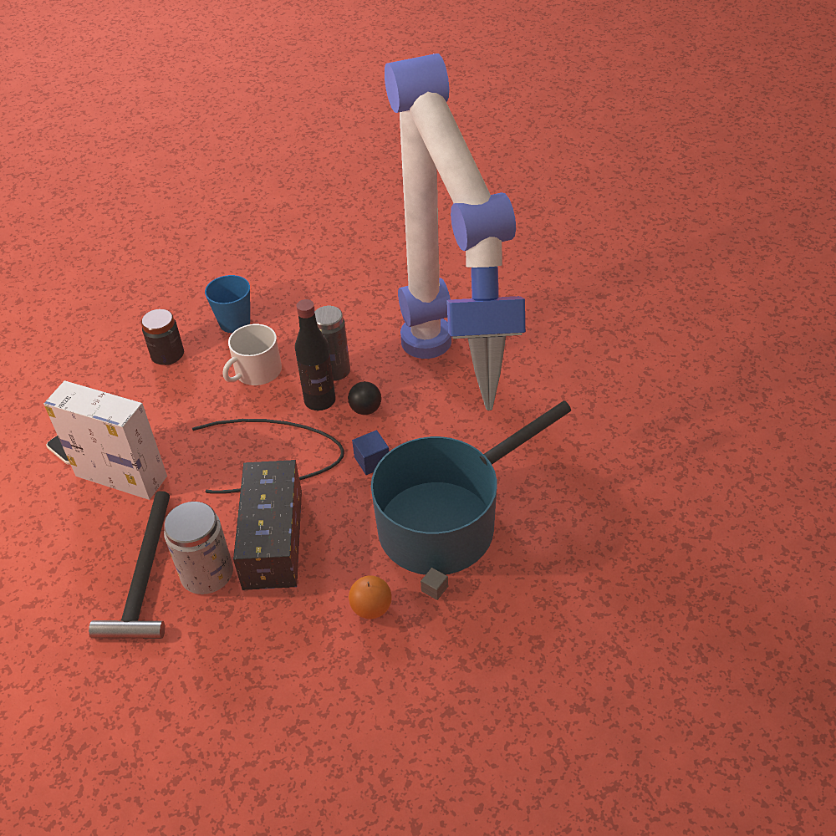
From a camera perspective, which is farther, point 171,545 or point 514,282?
point 514,282

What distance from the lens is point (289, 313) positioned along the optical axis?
2.057 m

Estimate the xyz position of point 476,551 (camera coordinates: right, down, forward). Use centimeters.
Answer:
(9.3, 21.2, 158.8)

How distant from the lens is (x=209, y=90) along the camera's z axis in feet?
8.898

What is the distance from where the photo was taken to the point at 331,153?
247.1cm

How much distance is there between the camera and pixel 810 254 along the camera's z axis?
2.123 meters

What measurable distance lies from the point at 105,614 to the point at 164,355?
1.857 feet

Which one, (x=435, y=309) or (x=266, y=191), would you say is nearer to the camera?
(x=435, y=309)

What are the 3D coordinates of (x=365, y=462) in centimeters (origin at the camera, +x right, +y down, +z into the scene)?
(-9.0, 7.7, 172.2)

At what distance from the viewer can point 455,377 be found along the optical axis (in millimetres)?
1907

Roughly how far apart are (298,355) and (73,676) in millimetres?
646

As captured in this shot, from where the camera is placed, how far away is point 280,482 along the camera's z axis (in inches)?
64.24

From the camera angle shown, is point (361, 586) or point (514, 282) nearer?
point (361, 586)

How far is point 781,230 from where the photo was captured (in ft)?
7.170

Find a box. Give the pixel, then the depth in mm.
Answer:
[268, 525], 1572 mm

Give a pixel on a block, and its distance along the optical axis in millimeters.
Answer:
(369, 451), 1721 millimeters

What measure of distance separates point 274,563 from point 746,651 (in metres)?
0.724

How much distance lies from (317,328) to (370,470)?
26.6cm

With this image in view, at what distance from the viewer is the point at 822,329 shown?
1.960m
